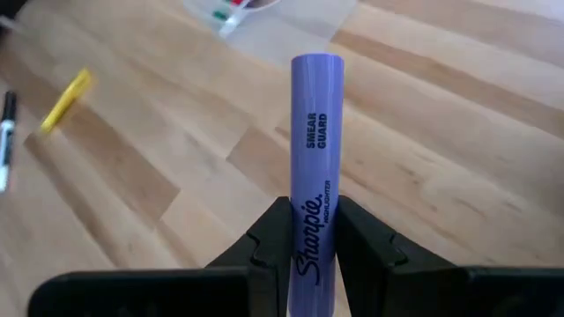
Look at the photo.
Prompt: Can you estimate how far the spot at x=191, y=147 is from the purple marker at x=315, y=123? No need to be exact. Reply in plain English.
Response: About 191mm apart.

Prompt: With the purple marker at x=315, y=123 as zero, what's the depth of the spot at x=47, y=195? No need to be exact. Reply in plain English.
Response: It's 209mm deeper.

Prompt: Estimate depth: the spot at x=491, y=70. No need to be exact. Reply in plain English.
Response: Maybe 193mm.

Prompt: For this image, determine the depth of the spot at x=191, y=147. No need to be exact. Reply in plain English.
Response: Roughly 256mm from the viewpoint.

